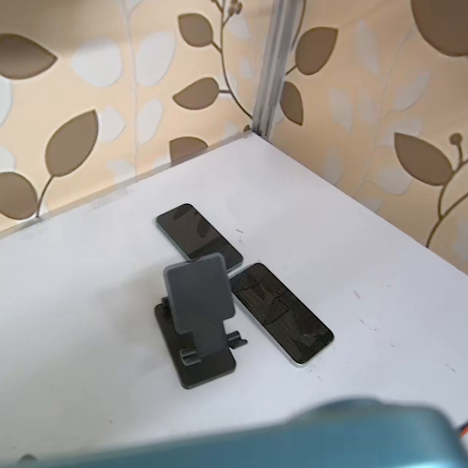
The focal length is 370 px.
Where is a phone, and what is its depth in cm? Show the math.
Position in the image: (276, 307)
Edges: (239, 273), (318, 351)
Span in the image = sqrt((318 - 239)^2 + (351 - 273)^2) = 111 px
Physical span: about 14.2 cm
Distance from the camera = focal length * physical span / span in the image = 370 * 14.2 / 111 = 47.3 cm
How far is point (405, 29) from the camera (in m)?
0.552
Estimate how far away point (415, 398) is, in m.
0.421
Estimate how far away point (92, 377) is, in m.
0.422
